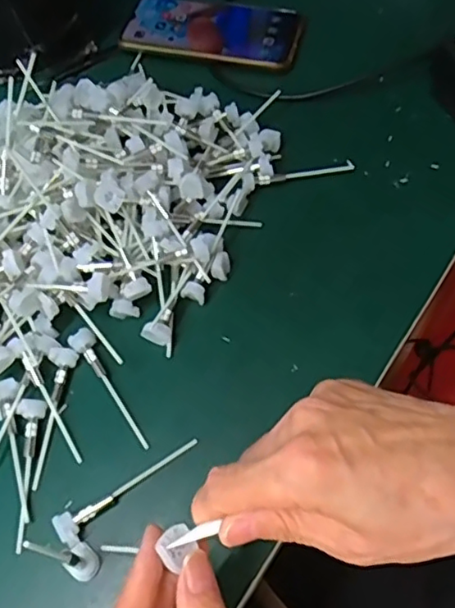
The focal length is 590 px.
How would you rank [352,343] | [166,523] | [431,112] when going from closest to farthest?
[166,523] → [352,343] → [431,112]

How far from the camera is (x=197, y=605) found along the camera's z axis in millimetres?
248

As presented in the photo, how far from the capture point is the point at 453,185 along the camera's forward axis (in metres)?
0.445

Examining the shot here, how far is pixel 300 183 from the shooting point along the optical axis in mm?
452

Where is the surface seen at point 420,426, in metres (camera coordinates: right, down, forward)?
(0.078, 0.049, 0.241)

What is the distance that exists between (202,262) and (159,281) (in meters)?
0.033

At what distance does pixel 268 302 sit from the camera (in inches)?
16.24

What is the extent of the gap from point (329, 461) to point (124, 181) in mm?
265

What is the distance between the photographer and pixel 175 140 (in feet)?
1.347

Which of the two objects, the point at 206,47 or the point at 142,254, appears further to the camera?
the point at 206,47

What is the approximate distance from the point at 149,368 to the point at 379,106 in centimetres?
29.4

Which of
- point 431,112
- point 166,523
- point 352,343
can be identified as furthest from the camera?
point 431,112

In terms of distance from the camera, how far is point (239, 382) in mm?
387

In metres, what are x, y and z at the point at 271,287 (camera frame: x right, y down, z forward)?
(0.032, -0.012, 0.419)

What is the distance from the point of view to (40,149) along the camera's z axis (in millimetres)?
413

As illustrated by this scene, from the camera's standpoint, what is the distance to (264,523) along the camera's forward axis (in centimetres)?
25.2

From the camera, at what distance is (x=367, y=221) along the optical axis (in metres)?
0.439

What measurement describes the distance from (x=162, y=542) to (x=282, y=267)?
0.724ft

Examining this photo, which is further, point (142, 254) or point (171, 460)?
point (142, 254)

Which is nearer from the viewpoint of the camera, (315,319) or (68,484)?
(68,484)

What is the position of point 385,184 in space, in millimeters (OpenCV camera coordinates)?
(123, -93, 454)

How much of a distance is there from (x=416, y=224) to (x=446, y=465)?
249mm

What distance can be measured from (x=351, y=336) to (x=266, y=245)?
9.2cm
